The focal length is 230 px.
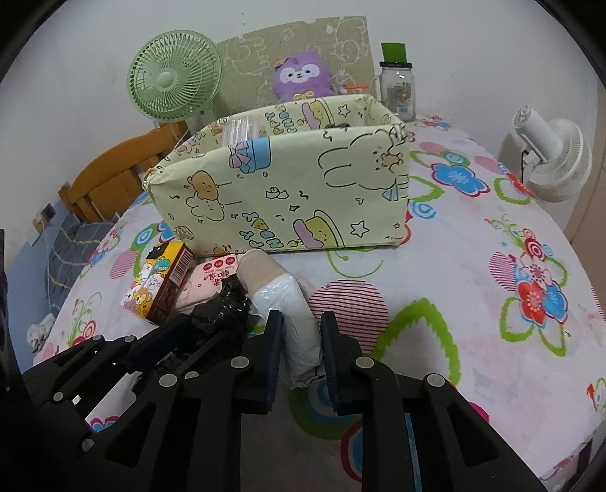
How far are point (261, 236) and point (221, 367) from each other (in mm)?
119

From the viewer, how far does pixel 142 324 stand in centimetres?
17.3

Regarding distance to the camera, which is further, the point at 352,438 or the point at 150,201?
the point at 150,201

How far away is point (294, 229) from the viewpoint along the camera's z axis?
0.556 feet

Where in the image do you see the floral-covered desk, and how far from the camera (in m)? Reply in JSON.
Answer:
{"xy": [473, 287], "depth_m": 0.136}

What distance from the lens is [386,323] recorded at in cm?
13.7

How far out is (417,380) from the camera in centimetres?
6.9

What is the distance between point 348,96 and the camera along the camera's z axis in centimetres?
21.0

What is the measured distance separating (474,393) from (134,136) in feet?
3.203

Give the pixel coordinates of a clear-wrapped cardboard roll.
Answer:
(280, 291)

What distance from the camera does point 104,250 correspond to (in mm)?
294

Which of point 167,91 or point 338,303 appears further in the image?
point 167,91

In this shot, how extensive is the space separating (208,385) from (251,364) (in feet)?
0.059

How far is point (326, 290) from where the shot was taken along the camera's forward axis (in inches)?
6.44

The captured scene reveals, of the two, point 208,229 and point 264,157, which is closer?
point 264,157

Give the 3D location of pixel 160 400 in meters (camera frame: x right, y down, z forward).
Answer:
(-0.044, 0.044, 0.053)

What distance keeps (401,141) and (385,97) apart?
0.408 meters

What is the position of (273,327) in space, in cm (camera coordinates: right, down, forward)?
(-1.3, 3.1, 10.2)

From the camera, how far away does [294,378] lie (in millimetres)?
113
